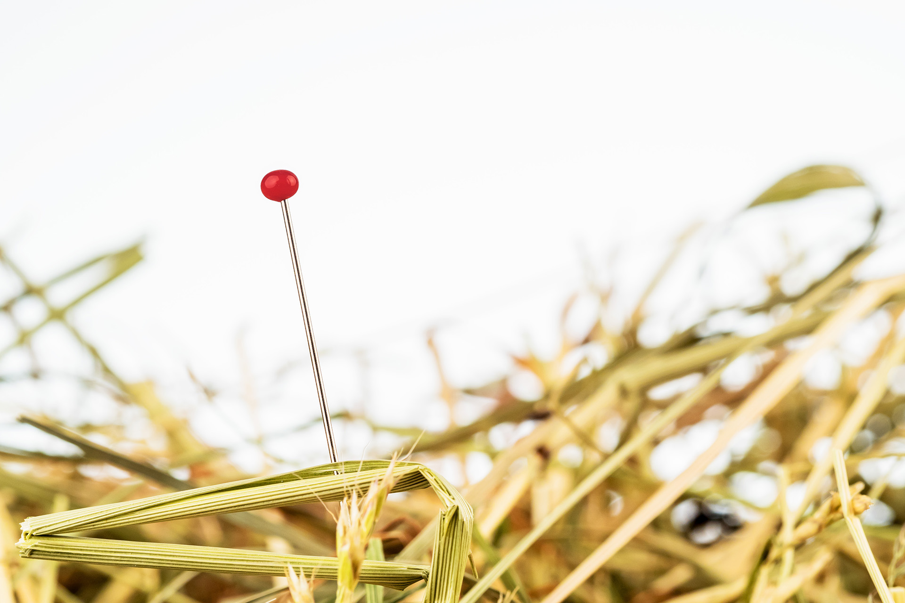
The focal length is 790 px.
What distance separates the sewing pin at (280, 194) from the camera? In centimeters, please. about 8.0 centimeters
